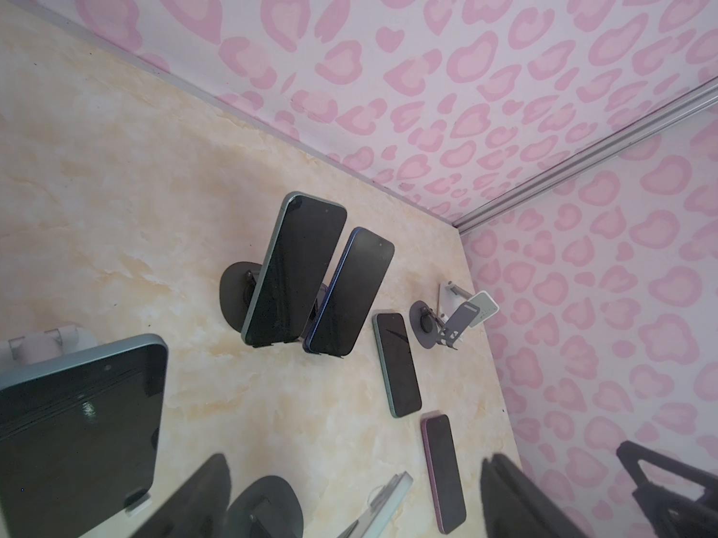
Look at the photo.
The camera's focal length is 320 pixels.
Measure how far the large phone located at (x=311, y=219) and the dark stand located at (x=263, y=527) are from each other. 254 mm
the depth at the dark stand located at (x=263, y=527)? 279 mm
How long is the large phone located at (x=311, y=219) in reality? 144 mm
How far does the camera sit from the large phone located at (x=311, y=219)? 285 mm
